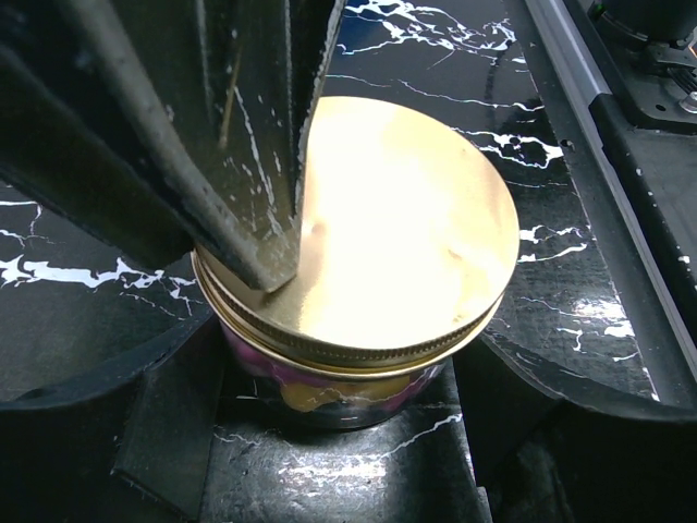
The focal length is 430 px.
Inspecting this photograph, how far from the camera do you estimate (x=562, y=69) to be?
0.971 ft

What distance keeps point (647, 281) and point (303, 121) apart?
21.5 centimetres

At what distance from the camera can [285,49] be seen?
0.065 m

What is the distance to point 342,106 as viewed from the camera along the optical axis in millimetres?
124

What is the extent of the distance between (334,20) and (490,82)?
222 millimetres

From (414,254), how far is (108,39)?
74mm

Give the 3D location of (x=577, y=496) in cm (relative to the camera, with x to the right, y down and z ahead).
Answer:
(3.9, 4.0, 7.2)

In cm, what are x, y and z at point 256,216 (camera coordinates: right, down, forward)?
(-1.5, -0.8, 7.0)

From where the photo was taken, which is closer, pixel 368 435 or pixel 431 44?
pixel 368 435

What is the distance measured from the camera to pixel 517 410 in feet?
0.301

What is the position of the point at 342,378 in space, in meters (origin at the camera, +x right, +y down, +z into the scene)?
(-0.002, 0.025, 0.094)

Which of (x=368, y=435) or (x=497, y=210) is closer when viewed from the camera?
(x=497, y=210)

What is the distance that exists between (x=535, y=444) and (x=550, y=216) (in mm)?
147

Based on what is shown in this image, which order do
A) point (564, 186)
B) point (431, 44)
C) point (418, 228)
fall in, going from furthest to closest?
point (431, 44), point (564, 186), point (418, 228)

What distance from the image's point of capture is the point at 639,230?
0.224 m

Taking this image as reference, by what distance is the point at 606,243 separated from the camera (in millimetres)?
222

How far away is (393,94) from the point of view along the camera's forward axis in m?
0.239

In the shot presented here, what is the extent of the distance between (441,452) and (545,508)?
6.0cm

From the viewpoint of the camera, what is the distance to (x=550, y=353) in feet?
0.545

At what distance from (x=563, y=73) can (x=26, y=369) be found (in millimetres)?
344

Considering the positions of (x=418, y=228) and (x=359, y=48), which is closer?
(x=418, y=228)

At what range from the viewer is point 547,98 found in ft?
0.910

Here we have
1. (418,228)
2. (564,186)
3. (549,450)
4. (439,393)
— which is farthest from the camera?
(564,186)
